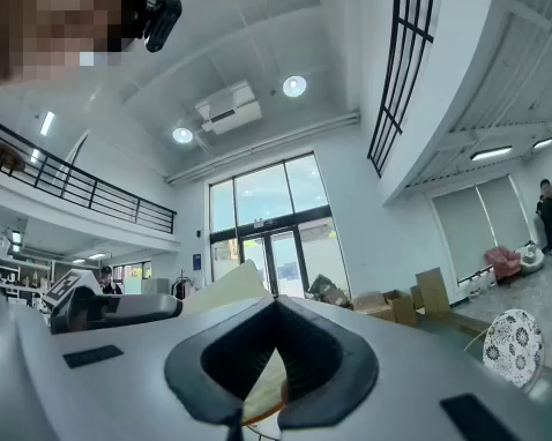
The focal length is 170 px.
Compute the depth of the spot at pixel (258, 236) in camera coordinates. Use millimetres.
4583 mm
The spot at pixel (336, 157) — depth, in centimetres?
424.8 cm
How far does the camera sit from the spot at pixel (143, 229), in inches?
153.0 in
